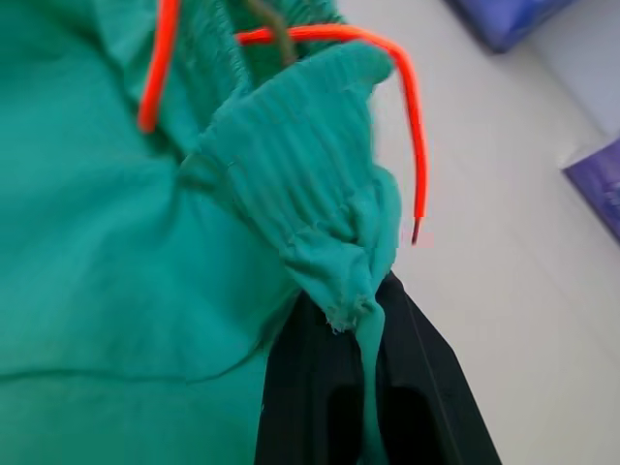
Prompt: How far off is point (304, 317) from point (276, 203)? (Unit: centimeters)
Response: About 2.0 cm

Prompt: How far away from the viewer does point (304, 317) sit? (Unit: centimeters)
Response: About 6.7 cm

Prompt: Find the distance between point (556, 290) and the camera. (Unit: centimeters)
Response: About 30.5 cm

